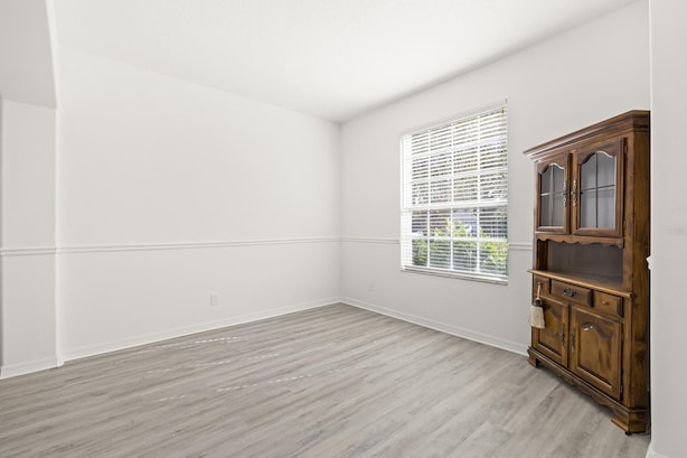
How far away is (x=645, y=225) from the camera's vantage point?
1952 mm

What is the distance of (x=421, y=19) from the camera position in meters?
2.65

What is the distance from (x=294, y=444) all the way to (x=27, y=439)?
1.58 metres

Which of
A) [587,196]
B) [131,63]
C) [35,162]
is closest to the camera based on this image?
[587,196]

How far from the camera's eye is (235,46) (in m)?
3.08

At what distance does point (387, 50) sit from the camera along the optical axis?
123 inches

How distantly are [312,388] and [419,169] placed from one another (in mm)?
2906

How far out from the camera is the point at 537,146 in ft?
9.03

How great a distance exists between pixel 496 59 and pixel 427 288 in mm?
2595

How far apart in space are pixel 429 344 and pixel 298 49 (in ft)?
10.5

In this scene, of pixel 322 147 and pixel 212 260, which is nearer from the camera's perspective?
pixel 212 260

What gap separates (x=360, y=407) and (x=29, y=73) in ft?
11.2

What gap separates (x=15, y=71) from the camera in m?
2.41

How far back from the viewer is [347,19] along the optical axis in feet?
8.71

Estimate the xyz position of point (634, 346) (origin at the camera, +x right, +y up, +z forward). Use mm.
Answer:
(1763, -711, 1935)

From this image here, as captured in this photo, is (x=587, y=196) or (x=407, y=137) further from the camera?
(x=407, y=137)

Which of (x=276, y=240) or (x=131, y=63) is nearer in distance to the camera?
(x=131, y=63)

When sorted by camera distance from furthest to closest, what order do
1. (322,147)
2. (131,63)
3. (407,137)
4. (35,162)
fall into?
(322,147)
(407,137)
(131,63)
(35,162)

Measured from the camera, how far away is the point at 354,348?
3.30 m

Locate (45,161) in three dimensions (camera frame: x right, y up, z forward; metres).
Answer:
(-2.62, 0.59, 2.92)

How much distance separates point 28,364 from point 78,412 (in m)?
1.09

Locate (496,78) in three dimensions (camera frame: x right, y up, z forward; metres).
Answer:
(1.56, 1.52, 3.30)

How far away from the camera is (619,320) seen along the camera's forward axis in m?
2.01
